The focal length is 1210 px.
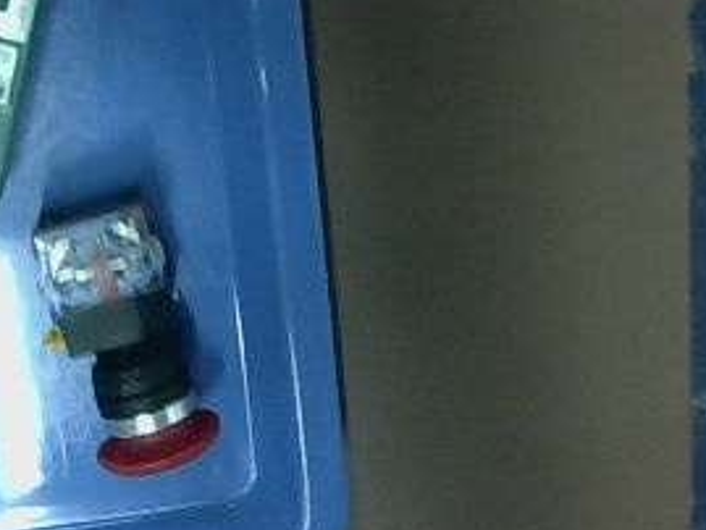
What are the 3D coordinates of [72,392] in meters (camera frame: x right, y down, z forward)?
(-0.086, 0.039, 0.368)

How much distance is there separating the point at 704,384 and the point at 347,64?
159 mm

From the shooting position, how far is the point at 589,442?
40.8cm

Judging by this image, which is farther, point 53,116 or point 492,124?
point 492,124

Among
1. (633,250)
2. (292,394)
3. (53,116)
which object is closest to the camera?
(53,116)

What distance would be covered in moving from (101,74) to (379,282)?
106mm

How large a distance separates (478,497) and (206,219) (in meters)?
0.130

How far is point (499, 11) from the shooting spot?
0.359m

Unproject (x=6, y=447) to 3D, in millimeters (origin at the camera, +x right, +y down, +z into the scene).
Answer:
(-107, 56, 369)

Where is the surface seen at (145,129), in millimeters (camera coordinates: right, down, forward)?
(-60, -39, 347)

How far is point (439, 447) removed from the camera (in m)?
0.398

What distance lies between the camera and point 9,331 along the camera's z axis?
1.175ft

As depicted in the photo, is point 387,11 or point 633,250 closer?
point 387,11

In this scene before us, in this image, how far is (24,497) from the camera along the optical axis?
14.79 inches

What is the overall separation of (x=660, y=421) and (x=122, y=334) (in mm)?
180

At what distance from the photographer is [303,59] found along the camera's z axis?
32.9 cm

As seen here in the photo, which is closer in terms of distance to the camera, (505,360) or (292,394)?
(292,394)

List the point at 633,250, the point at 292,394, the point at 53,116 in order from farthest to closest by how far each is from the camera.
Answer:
the point at 633,250 → the point at 292,394 → the point at 53,116

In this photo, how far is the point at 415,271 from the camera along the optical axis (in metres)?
0.378

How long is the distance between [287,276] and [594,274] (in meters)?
0.101

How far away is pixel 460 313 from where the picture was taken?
38.5 centimetres

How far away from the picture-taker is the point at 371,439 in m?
0.392

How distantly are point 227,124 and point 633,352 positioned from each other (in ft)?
0.495
